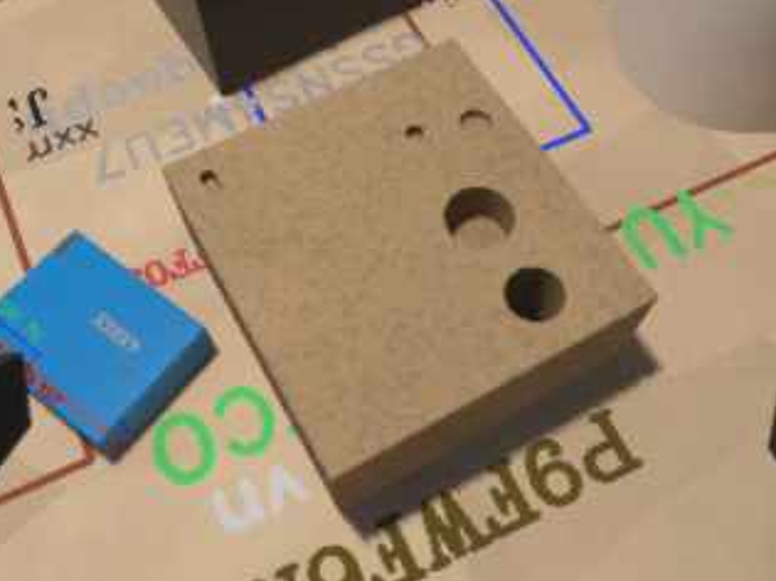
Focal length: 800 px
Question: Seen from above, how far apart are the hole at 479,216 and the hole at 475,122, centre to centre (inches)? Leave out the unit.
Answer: 1.3

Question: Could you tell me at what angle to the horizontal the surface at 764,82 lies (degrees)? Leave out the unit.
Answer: 89

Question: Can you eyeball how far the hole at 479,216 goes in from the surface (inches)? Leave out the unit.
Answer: 0.6

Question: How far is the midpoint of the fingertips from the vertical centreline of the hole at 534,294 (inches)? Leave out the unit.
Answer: 2.8

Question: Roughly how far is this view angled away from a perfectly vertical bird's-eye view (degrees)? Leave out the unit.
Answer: 26

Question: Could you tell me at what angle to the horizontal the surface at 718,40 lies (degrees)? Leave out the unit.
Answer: 89

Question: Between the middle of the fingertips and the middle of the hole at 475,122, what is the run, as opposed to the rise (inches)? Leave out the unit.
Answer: 4.7

